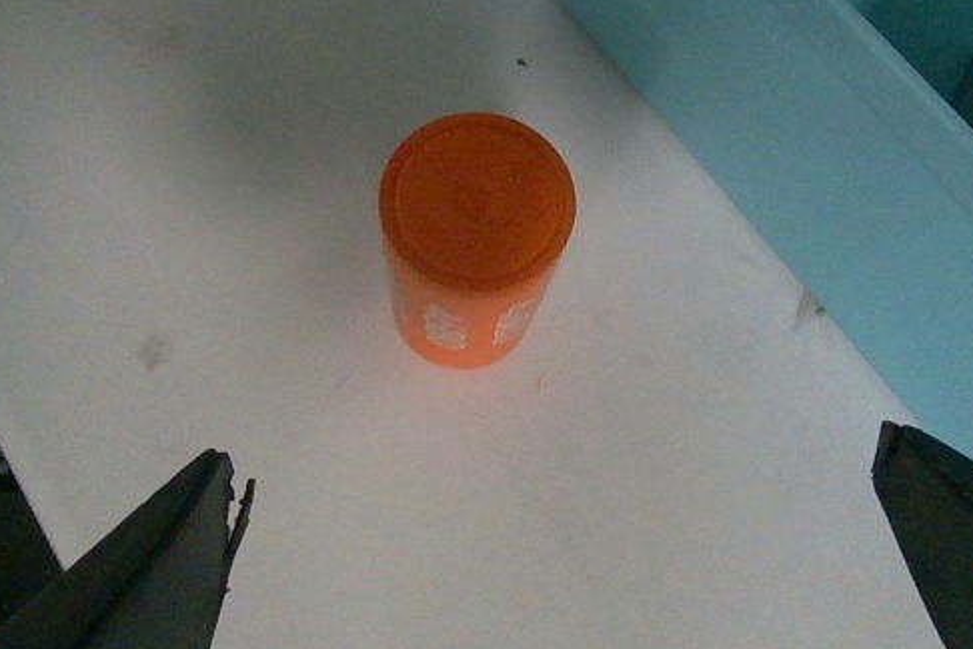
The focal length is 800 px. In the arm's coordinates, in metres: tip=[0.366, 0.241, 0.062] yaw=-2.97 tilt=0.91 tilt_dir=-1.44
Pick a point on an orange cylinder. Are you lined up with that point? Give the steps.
Orange cylinder: at (479, 189)
Going straight down, the gripper lands at: (452, 539)
Gap right in the image ≈ 0.000 m
Gap up in the image ≈ 0.068 m
Image right, in the arm's axes = (cos(yaw), sin(yaw)) = (cos(-2.97), sin(-2.97)) = (-0.985, -0.171)
Image up, in the arm's axes = (-sin(yaw), cos(yaw)) = (0.171, -0.985)
Move = gap right × image right + gap up × image up = 0.000 × (-0.985, -0.171) + 0.068 × (0.171, -0.985) = (0.012, -0.067) m
Goal = tip + move = (0.366, 0.241) + (0.012, -0.067) = (0.378, 0.174) m
Distance to move = √(0.012² + (-0.067)²) = 0.068 m
Lined up (within 0.02 m)? 0.068 ≥ 0.02, so no
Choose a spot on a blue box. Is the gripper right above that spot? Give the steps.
Blue box: at (953, 279)
Going straight down, the gripper lands at: (452, 539)
Gap right in the image ≈ 0.116 m
Gap up in the image ≈ 0.056 m
Image right, in the arm's axes = (cos(yaw), sin(yaw)) = (cos(-2.97), sin(-2.97)) = (-0.985, -0.171)
Image up, in the arm's axes = (-sin(yaw), cos(yaw)) = (0.171, -0.985)
Move = gap right × image right + gap up × image up = 0.116 × (-0.985, -0.171) + 0.056 × (0.171, -0.985) = (-0.105, -0.075) m
Goal = tip + move = (0.366, 0.241) + (-0.105, -0.075) = (0.261, 0.166) m
Distance to move = √((-0.105)² + (-0.075)²) = 0.129 m
Lined up (within 0.02 m)? 0.129 ≥ 0.02, so no
